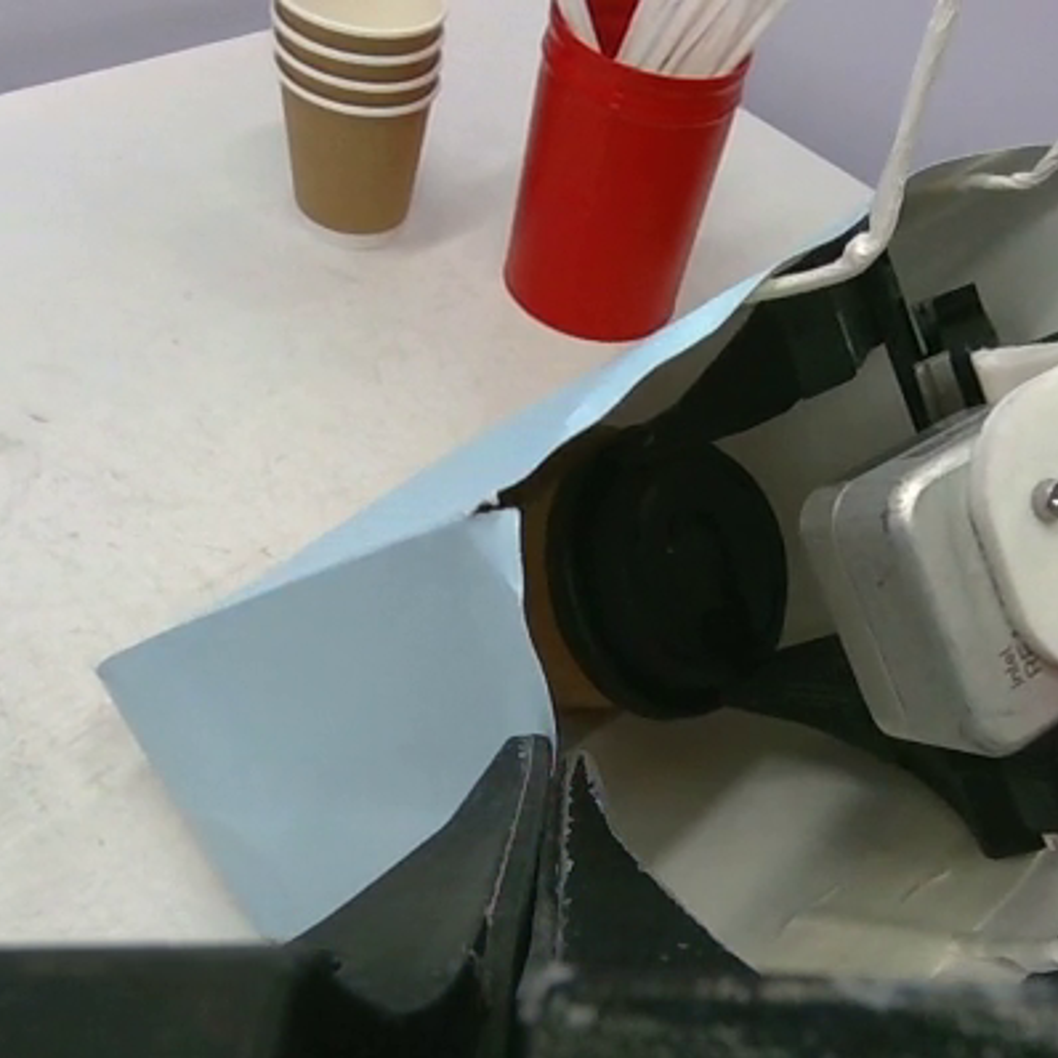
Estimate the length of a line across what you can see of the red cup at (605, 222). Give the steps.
Actual span ≈ 14.7 cm
Endpoints: (578, 336), (642, 72)
Apparent span = √((642 − 578)² + (336 − 72)²) = 272 px
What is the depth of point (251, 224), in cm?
60.1
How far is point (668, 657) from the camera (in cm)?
29.6
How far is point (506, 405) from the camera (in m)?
0.557
